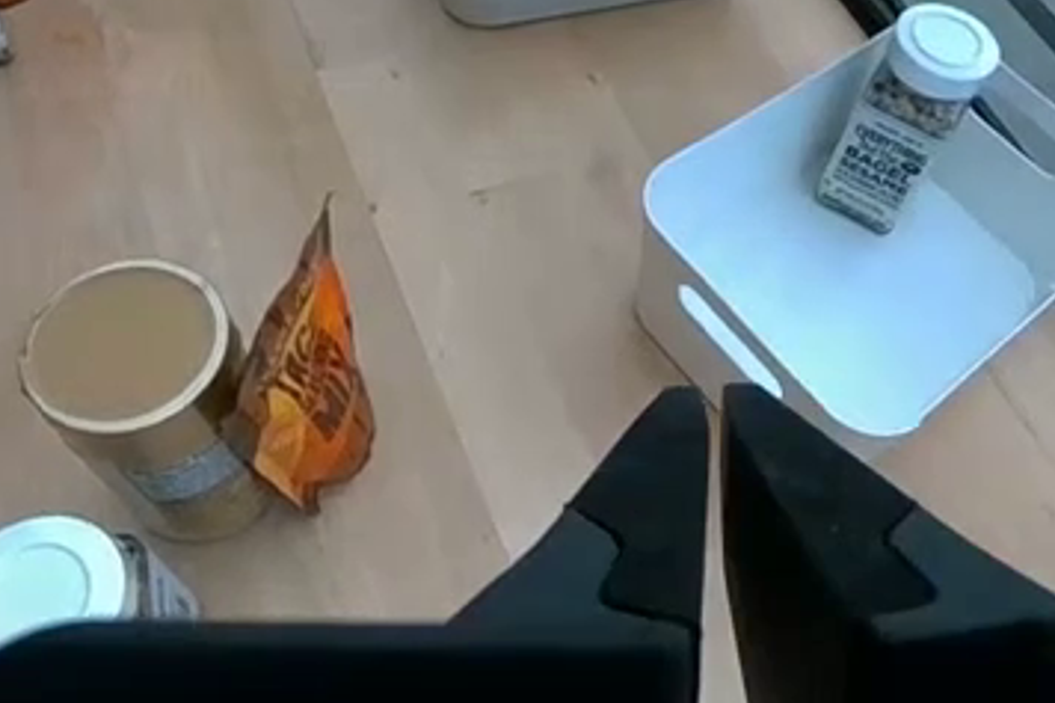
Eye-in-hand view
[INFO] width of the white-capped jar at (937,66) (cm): 4.0
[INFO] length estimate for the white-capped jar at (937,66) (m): 0.112
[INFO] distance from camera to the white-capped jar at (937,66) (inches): 15.3
